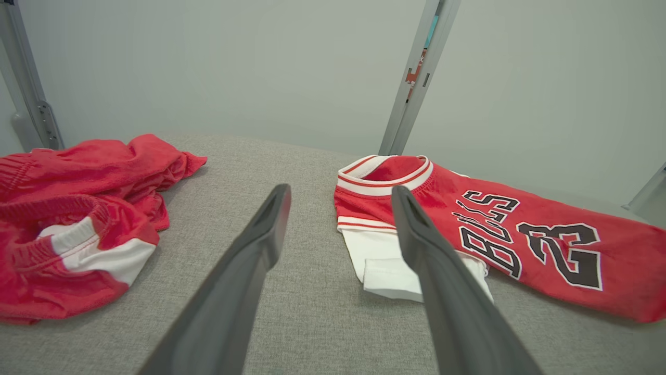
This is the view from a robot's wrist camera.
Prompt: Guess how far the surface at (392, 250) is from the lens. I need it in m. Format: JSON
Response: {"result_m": 0.253}

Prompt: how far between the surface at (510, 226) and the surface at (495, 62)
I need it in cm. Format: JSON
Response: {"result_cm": 55.3}

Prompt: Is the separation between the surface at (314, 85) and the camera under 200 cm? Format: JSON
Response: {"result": true}

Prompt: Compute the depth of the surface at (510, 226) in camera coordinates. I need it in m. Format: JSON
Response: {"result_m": 0.299}

